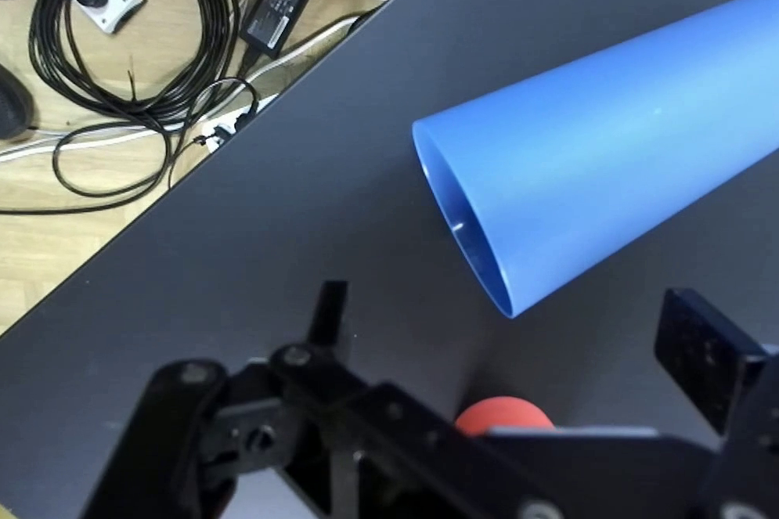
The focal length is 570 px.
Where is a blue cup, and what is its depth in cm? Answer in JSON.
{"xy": [632, 142], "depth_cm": 20.7}
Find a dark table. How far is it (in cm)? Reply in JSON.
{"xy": [247, 214], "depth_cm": 27.8}
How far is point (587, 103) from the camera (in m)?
0.210
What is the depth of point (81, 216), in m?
1.040
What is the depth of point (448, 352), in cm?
29.8
